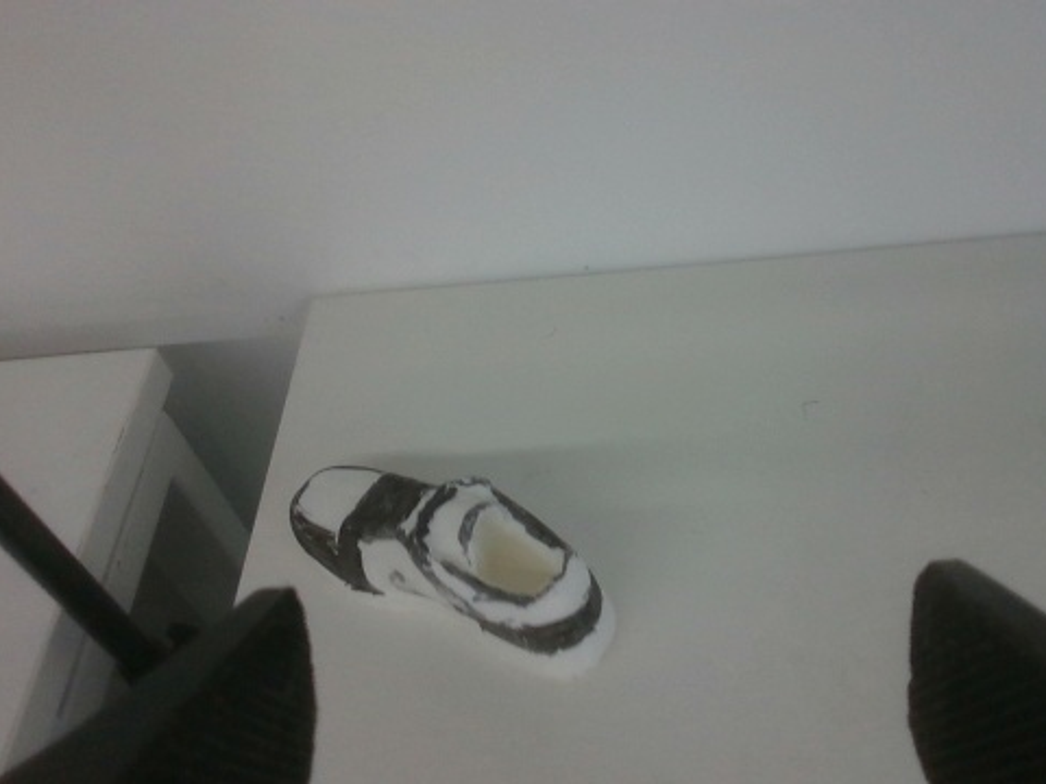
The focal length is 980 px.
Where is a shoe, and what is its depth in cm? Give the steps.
Position in the image: (454, 560)
Edges: (435, 605), (488, 481)
Size in the image = √((488 - 435)² + (605 - 481)²) = 135 px
True size ≈ 5.6 cm
Distance = focal length × true size / size in the image = 980 × 5.6 / 135 = 40.7 cm
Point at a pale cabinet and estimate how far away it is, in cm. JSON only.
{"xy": [83, 447], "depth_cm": 55.9}
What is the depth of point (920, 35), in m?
0.488
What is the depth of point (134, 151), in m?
0.548
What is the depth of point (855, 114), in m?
0.520
